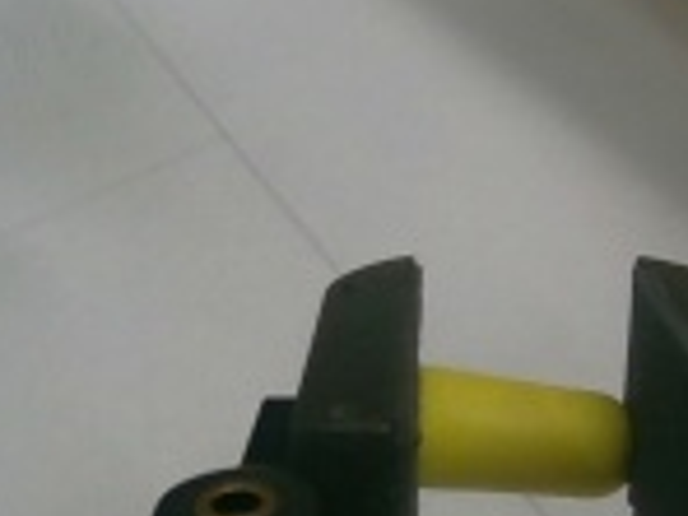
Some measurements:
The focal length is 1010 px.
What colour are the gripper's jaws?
The gripper's jaws are dark grey, almost black.

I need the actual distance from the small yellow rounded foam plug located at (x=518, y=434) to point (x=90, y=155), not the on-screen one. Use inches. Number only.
8.5

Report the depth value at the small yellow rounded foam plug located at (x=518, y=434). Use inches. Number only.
3.5

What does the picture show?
A gripper's two jaws are holding a small rounded object above a pale floor with thin lines.

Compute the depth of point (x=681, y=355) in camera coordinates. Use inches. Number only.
3.3

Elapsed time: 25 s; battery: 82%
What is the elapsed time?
25 s

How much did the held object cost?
Can't tell from the photo.

